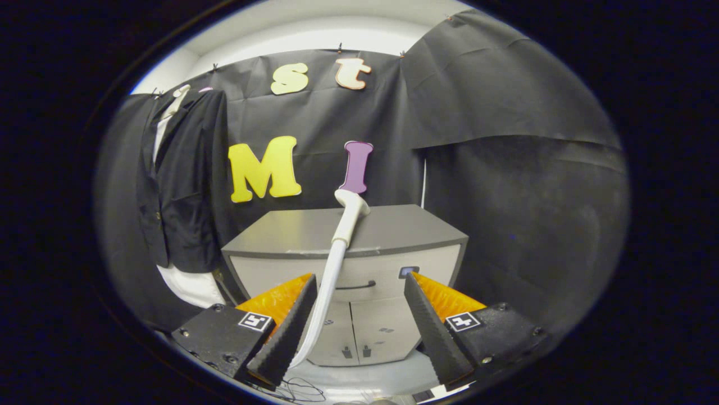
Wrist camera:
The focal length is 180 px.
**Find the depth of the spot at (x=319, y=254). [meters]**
Approximately 0.290 meters.

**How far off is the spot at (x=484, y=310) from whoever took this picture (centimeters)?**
Approximately 6.7 centimeters.

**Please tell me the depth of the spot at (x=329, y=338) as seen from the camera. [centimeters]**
Approximately 33.1 centimeters.

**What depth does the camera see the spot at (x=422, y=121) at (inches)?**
Approximately 24.7 inches.

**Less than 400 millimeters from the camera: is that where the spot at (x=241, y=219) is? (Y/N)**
N.

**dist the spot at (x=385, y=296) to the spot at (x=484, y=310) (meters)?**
Approximately 0.320 meters.

